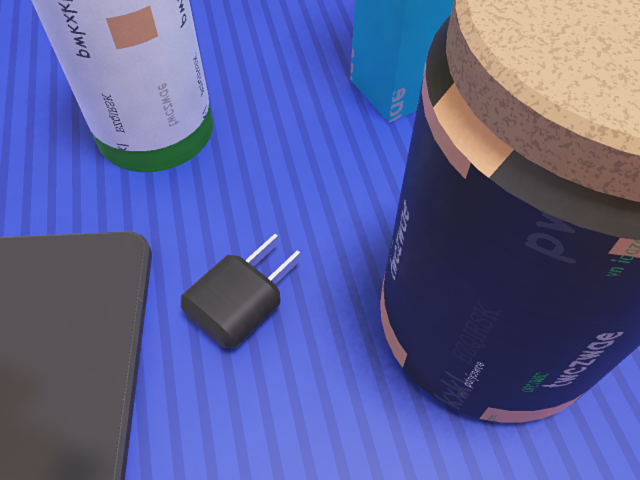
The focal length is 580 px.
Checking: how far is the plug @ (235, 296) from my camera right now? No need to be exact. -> 224 mm
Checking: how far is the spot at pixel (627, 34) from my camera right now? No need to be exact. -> 114 mm
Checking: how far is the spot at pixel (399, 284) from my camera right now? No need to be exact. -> 189 mm
